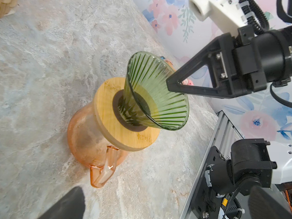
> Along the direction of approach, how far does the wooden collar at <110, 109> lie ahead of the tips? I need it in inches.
4.8 in.
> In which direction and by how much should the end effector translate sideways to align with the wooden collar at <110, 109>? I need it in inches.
Left by 2.7 in.
